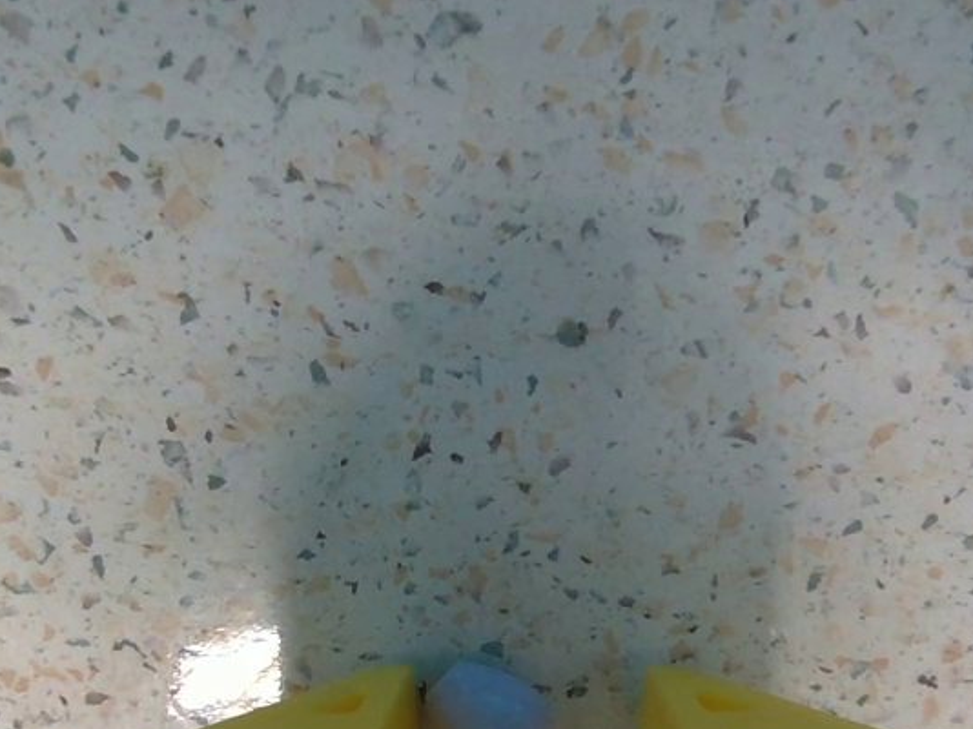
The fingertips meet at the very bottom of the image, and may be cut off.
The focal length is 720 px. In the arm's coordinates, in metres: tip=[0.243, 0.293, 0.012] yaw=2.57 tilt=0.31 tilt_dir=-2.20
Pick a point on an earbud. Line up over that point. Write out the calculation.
Earbud: at (489, 718)
Where the gripper would land: (528, 704)
Gap right in the picture ≈ -0.005 m
Gap up in the picture ≈ 0.002 m
Picture right, in the arm's axes = (cos(yaw), sin(yaw)) = (cos(2.57), sin(2.57)) = (-0.841, 0.541)
Picture up, in the arm's axes = (-sin(yaw), cos(yaw)) = (-0.541, -0.841)
Move = gap right * picture right + gap up * picture up = -0.005 * (-0.841, 0.541) + 0.002 * (-0.541, -0.841) = (0.003, -0.004) m
Target = tip + move = (0.243, 0.293) + (0.003, -0.004) = (0.246, 0.289) m
Length of the move = sqrt(0.003^2 + (-0.004)^2) = 0.005 m
Lined up to begin with (within 0.02 m)? 0.005 < 0.02, so yes
